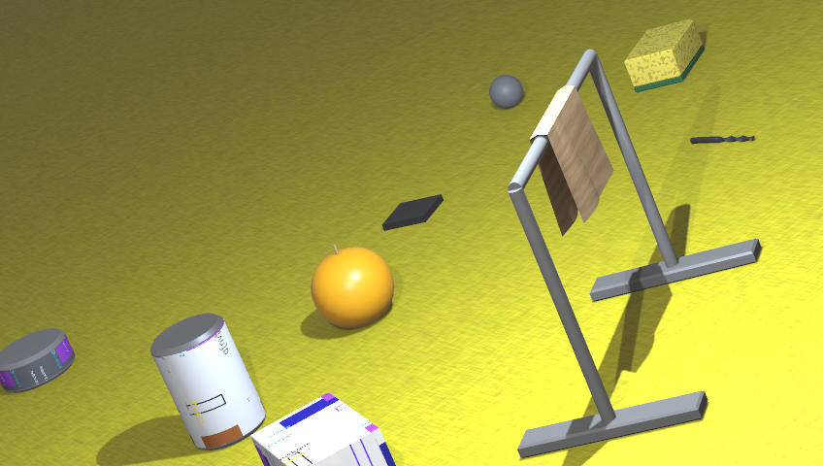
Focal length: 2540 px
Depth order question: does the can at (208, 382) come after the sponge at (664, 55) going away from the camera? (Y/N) N
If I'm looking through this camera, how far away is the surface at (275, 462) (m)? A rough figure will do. 2.2 meters
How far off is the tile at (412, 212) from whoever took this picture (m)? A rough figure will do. 2.7 meters
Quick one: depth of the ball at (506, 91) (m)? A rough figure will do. 2.9 meters
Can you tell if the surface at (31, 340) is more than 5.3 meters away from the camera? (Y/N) N
